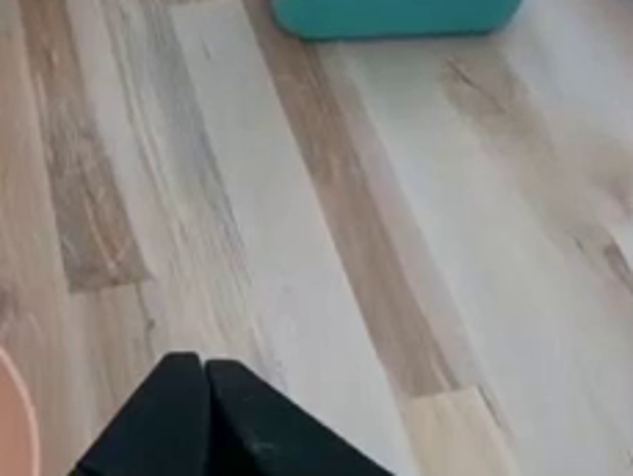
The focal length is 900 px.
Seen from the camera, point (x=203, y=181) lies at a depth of 18.2 inches.
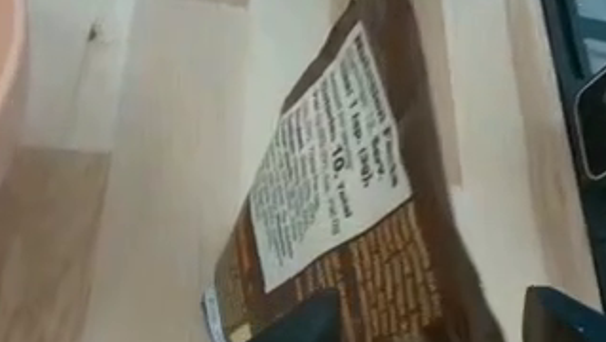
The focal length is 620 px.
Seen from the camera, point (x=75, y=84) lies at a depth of 9.2 inches.
